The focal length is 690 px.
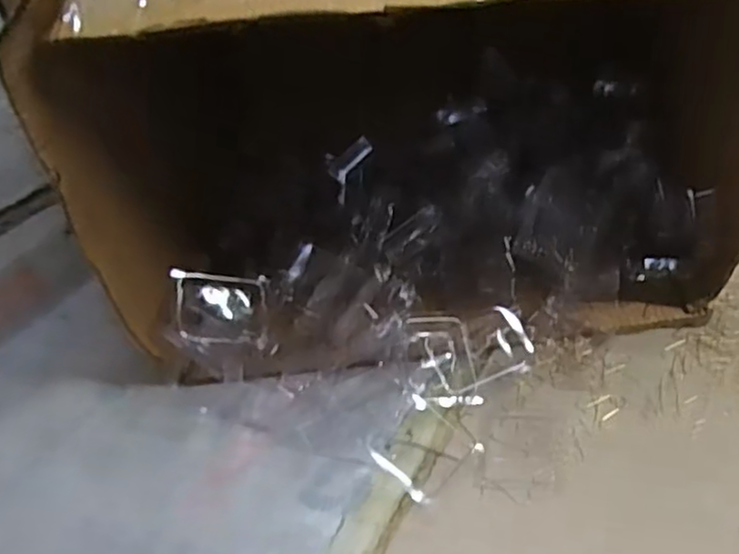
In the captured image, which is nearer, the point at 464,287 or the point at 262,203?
the point at 464,287

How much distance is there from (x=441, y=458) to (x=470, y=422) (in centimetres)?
4.6

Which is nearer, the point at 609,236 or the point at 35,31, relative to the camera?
the point at 35,31

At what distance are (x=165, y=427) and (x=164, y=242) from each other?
16.9 cm

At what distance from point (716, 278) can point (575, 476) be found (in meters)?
0.26

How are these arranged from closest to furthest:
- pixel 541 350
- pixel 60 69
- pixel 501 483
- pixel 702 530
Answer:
1. pixel 702 530
2. pixel 501 483
3. pixel 60 69
4. pixel 541 350

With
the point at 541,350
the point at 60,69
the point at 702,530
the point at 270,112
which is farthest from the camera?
the point at 270,112

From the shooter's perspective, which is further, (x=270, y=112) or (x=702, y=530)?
(x=270, y=112)

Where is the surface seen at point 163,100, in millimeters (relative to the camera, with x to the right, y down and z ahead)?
(-175, -154, 669)

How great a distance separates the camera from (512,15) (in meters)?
0.78

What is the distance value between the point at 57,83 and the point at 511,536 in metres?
0.47

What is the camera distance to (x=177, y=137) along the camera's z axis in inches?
27.11

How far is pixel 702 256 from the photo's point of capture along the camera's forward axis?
63.0 cm

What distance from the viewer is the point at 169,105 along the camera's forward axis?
0.68 metres

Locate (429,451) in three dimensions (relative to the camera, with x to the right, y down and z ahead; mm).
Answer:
(51, 146, 567)

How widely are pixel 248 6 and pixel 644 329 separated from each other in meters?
0.44

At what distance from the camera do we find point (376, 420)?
594mm

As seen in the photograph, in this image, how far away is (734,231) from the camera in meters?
0.60

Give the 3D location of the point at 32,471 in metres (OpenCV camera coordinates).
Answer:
(-0.267, 0.160, 0.613)

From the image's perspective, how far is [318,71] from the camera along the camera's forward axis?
31.62 inches

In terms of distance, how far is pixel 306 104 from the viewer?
80.0 cm

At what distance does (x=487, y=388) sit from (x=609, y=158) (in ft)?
1.00

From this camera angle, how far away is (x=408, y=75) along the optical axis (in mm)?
837
